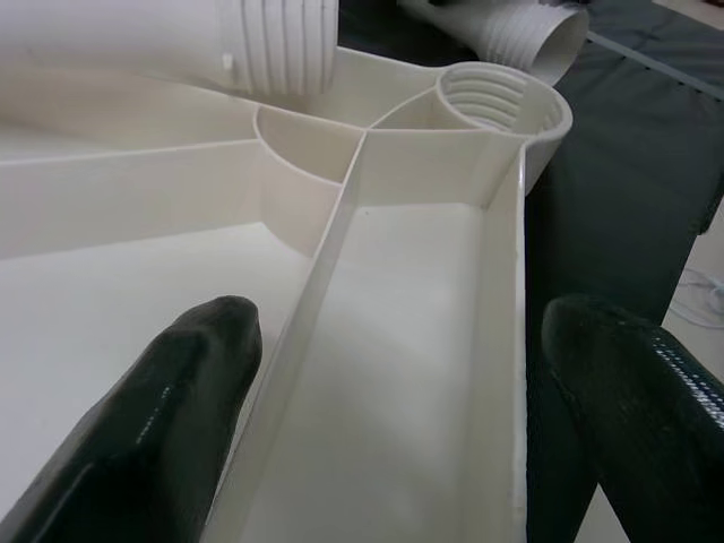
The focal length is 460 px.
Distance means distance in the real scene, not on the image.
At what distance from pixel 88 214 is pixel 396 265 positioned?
101 millimetres

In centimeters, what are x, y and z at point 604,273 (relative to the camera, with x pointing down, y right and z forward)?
(0.1, 9.6, 18.7)

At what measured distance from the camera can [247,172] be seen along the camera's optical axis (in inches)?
6.13

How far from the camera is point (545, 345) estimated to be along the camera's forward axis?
96mm

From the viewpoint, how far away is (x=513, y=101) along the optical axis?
0.199 metres

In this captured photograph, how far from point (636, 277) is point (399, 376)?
0.389 ft

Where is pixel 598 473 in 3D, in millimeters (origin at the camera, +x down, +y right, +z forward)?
(34, 39, 78)

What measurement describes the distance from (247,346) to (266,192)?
0.083 m

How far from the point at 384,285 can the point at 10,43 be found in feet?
0.439

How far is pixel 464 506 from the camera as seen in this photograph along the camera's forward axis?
109mm

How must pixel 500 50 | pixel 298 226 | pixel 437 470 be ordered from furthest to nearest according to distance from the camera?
pixel 500 50 > pixel 298 226 > pixel 437 470

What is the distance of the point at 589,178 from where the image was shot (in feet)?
0.740

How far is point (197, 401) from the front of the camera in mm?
67

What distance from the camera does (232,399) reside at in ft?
0.270

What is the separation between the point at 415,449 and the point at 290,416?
0.034 metres

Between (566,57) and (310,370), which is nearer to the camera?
(310,370)

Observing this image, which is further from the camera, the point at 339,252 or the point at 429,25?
the point at 429,25

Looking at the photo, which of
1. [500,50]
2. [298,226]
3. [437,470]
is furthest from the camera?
[500,50]

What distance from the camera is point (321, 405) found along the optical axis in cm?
12.4

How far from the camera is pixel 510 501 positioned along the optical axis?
0.283ft

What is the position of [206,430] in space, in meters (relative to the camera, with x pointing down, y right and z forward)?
(0.025, -0.025, 0.071)

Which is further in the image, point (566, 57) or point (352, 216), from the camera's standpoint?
point (566, 57)
